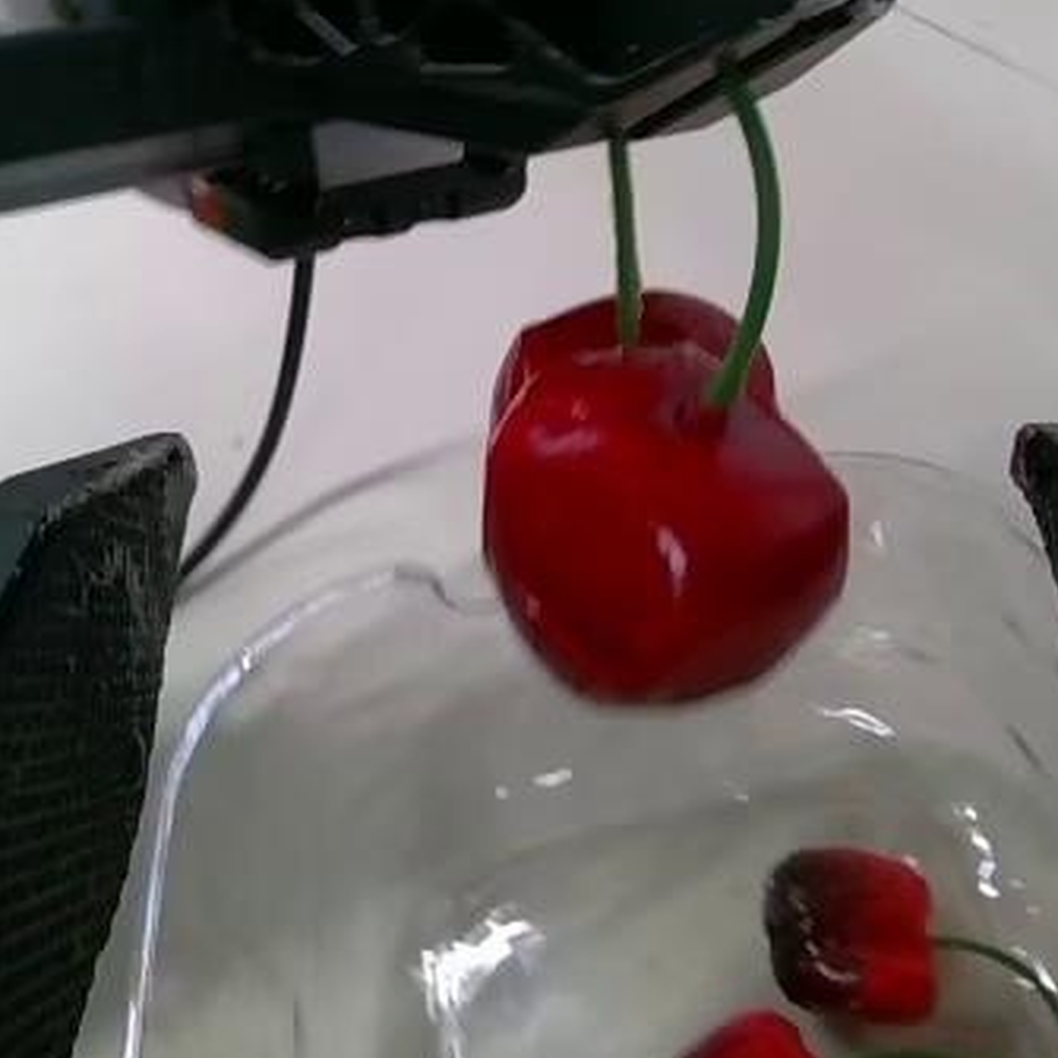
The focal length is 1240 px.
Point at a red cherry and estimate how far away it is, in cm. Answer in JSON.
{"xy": [661, 529], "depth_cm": 9.0}
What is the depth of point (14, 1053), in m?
0.064
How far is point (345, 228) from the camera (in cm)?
14.2
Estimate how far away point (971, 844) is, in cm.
23.2
